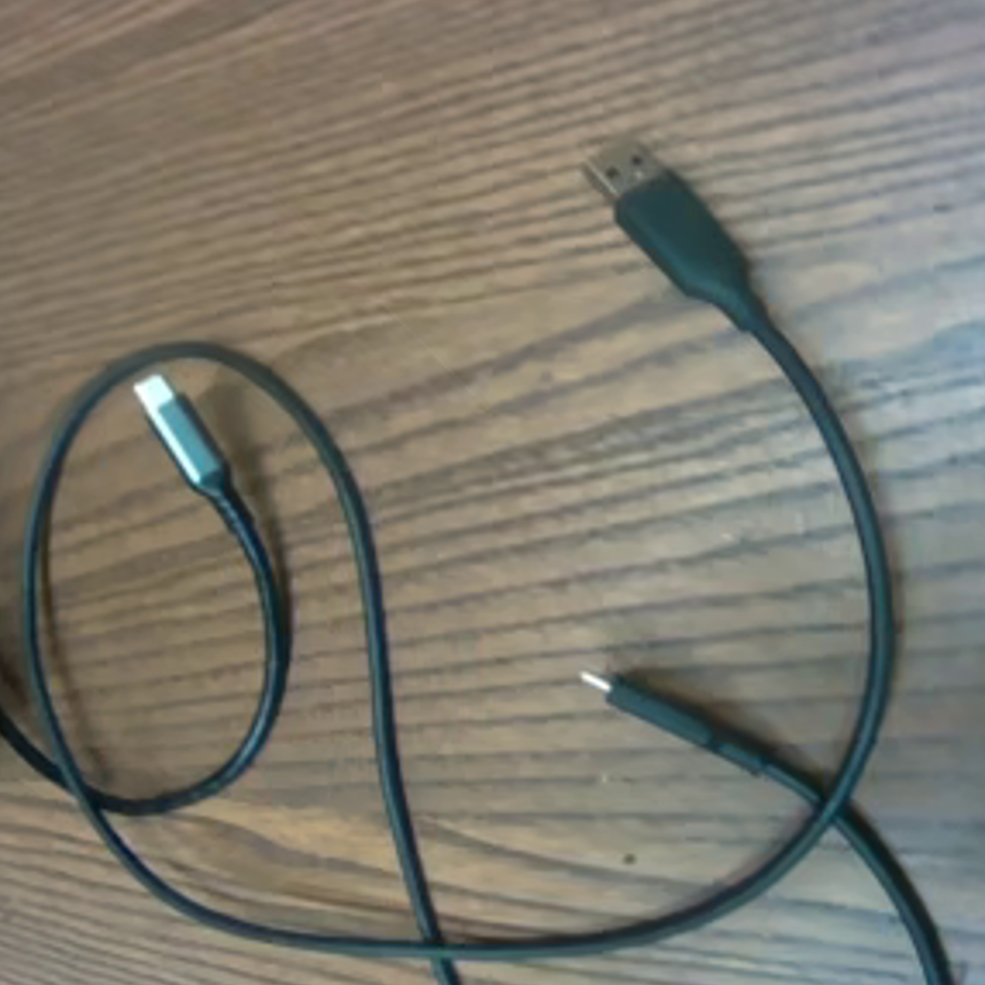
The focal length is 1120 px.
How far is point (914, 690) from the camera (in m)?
0.214
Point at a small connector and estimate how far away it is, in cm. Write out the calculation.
Pixel: (167, 404)
Edges: (149, 376), (218, 492)
Span in the image = sqrt((218 - 149)**2 + (492 - 376)**2) = 135 px
Actual span ~ 3.7 cm
Distance = focal length * actual span / span in the image = 1120 * 3.7 / 135 = 30.7 cm
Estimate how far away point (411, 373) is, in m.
0.266
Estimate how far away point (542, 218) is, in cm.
24.6
